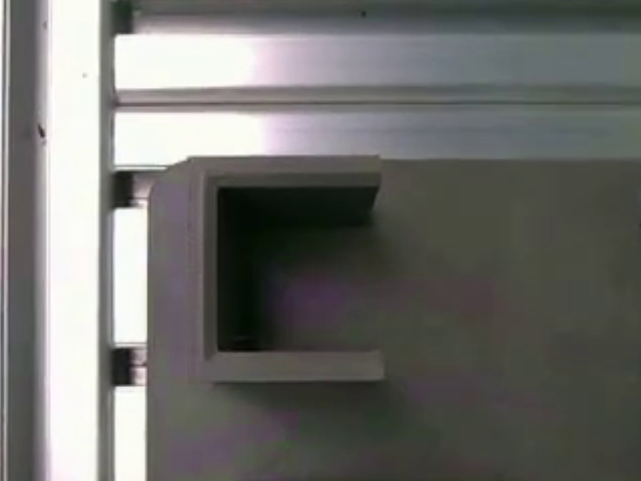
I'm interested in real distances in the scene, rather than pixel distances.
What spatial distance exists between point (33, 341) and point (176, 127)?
58mm

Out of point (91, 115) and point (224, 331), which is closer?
point (224, 331)

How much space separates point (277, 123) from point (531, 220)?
0.061 metres

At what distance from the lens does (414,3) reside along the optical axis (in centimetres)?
19.1

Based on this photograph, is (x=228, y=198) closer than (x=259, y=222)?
Yes

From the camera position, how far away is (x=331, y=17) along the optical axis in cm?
19.1

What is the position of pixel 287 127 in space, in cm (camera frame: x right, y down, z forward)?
(-0.8, -2.5, 18.6)

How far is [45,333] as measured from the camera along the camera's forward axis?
17.9 centimetres

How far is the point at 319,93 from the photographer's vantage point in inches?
7.38

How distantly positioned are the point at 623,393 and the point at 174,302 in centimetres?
10.0

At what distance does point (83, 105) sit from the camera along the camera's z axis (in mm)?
185

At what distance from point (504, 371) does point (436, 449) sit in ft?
0.074

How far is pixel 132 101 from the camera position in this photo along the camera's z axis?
0.188 m

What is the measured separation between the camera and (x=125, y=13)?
0.192m

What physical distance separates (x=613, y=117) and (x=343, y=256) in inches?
2.80

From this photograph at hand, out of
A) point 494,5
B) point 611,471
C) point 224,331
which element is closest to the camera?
point 224,331

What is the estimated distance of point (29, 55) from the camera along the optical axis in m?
0.188

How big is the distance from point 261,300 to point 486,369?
0.051 metres

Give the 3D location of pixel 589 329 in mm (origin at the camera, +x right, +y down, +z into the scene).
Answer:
(59, 19, 172)

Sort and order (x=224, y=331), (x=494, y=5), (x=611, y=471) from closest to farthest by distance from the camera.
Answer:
(x=224, y=331), (x=611, y=471), (x=494, y=5)

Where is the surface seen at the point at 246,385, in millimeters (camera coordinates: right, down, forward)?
(-16, 32, 171)

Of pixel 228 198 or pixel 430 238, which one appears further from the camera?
pixel 430 238

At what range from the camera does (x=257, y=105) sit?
0.187 meters
